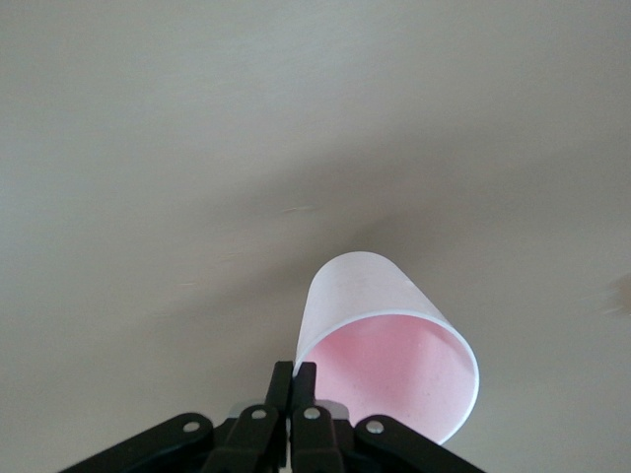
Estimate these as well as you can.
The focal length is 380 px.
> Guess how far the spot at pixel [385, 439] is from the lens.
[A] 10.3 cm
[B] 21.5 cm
A
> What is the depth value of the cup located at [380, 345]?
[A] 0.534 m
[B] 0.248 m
B
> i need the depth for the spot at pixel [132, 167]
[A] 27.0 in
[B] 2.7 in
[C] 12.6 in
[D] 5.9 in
C
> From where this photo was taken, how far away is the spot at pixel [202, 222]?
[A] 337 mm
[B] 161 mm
A
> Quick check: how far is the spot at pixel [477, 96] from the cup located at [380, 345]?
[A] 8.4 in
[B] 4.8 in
A
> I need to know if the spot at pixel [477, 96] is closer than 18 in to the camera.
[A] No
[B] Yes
B
